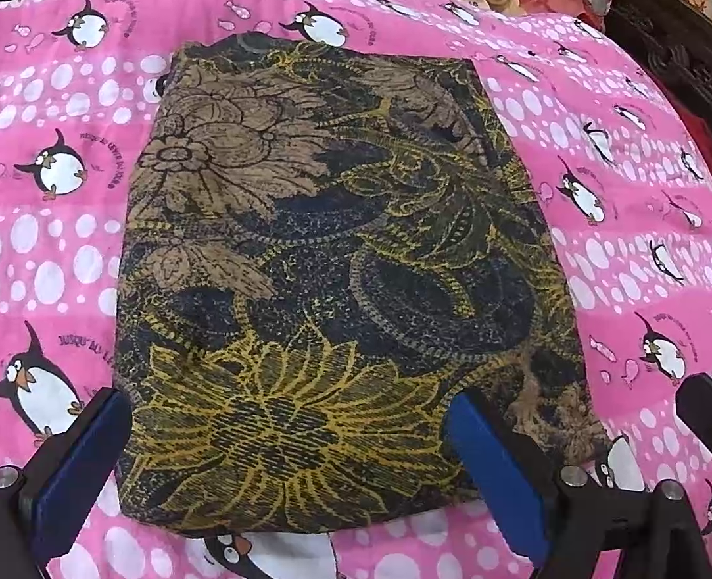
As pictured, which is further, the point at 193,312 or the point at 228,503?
the point at 193,312

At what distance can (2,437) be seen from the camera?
0.118 meters

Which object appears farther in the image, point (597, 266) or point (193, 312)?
point (597, 266)

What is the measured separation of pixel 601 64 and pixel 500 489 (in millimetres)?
605

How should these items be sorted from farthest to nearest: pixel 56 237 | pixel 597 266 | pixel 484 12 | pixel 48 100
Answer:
pixel 484 12, pixel 597 266, pixel 48 100, pixel 56 237

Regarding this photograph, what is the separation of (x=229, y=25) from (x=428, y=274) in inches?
9.65

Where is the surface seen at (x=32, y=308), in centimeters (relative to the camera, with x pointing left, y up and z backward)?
(15.5, -1.1, -15.1)

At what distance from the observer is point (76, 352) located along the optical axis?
5.90 inches

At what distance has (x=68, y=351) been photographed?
5.84 inches

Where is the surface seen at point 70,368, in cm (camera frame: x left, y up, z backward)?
(12.6, -3.7, -14.5)

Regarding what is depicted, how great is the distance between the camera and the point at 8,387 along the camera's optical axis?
12.9cm

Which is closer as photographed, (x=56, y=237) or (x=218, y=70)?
(x=56, y=237)

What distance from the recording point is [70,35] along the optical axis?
209 mm

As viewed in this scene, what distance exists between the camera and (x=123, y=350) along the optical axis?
133 millimetres

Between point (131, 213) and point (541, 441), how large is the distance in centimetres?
20.3

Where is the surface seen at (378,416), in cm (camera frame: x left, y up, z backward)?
(-0.9, -4.4, -13.6)

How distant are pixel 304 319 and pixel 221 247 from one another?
0.150ft

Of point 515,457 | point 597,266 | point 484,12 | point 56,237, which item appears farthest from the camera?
point 484,12

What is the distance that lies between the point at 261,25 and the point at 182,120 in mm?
142

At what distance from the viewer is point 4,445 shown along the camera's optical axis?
117mm

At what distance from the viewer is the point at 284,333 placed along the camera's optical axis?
14.5cm

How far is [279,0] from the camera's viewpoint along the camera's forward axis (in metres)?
0.271

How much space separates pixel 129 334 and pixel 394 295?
0.339 ft
